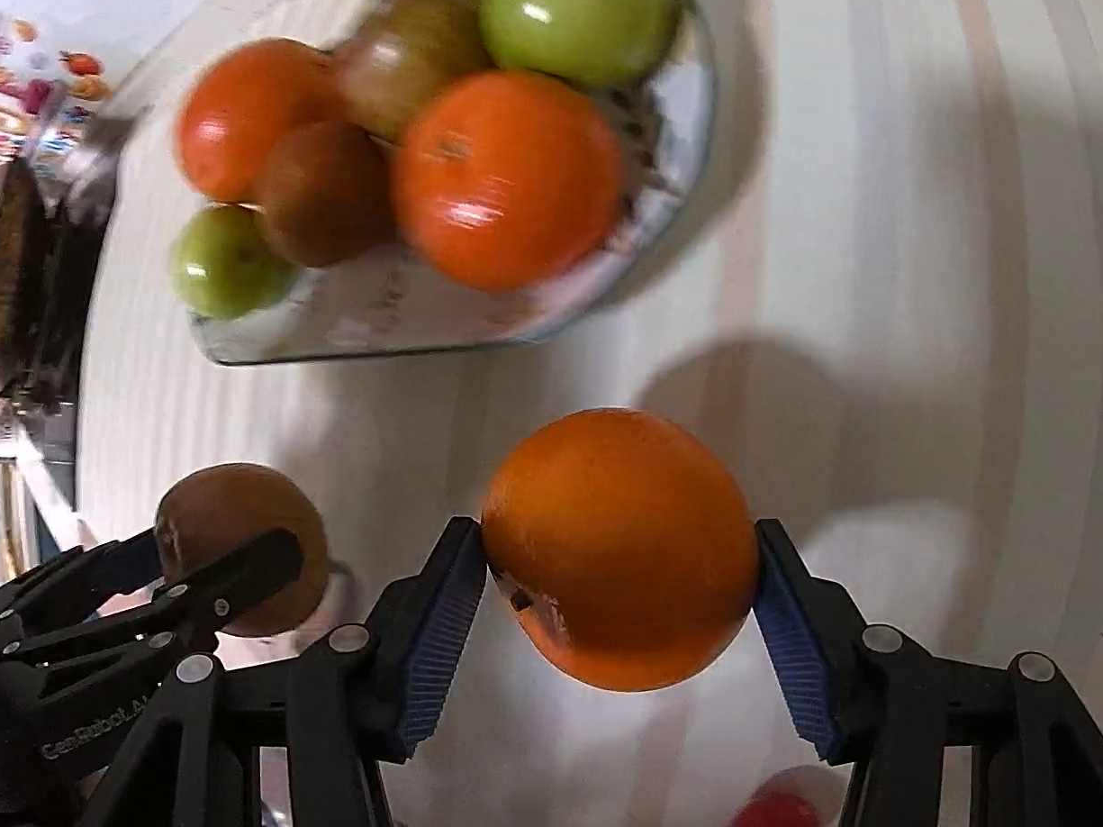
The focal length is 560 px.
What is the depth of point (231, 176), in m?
0.179
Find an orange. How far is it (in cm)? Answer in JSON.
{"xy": [619, 540], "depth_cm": 9.4}
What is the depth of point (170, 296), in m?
0.296
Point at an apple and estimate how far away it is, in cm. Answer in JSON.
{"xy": [579, 4], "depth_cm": 12.1}
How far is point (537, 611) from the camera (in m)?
0.101
